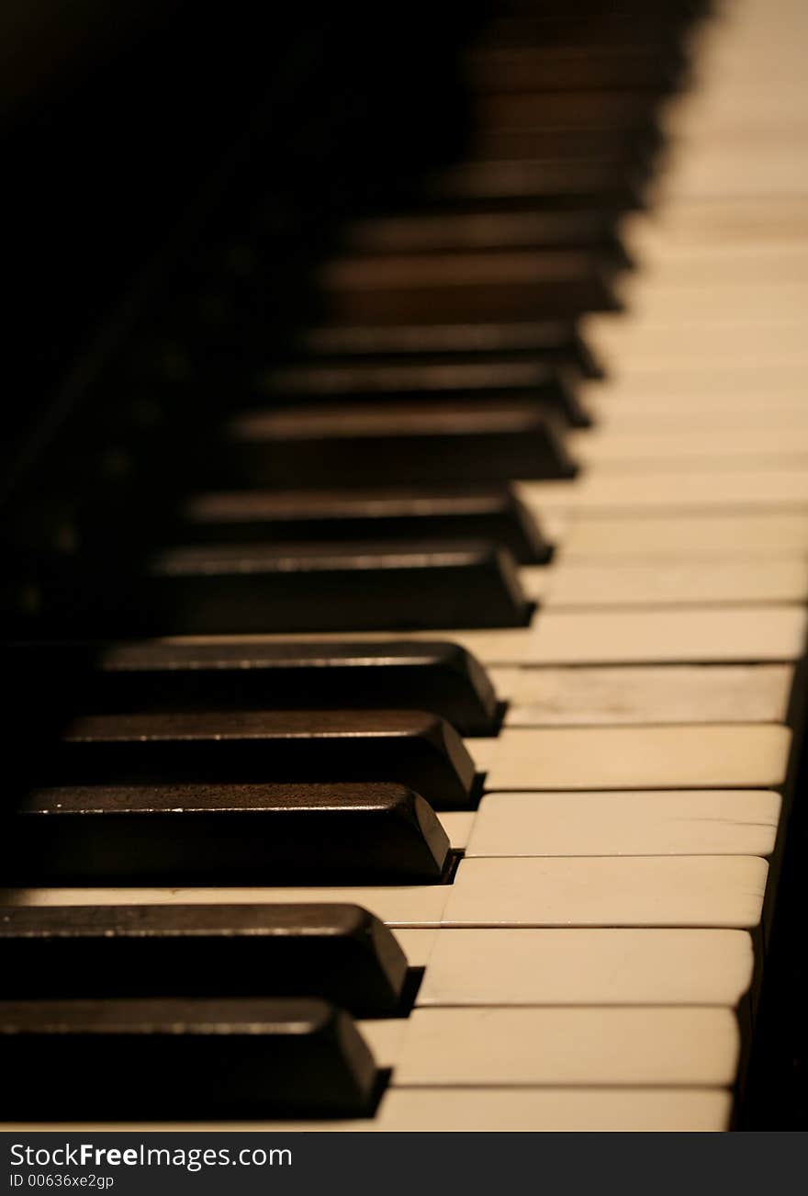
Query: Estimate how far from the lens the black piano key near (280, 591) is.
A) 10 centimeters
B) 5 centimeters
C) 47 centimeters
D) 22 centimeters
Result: C) 47 centimeters
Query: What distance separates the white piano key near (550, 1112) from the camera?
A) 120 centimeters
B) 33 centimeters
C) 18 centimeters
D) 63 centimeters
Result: B) 33 centimeters
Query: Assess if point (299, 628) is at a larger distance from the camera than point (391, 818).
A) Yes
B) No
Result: A) Yes
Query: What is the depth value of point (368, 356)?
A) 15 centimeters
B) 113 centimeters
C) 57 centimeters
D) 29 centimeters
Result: C) 57 centimeters
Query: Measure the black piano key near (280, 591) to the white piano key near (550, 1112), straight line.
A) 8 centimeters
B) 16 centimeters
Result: B) 16 centimeters
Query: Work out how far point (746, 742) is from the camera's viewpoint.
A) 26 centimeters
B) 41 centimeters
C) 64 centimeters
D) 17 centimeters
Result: B) 41 centimeters
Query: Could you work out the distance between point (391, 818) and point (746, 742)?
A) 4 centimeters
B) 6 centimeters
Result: B) 6 centimeters
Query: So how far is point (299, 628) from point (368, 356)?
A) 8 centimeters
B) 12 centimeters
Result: B) 12 centimeters
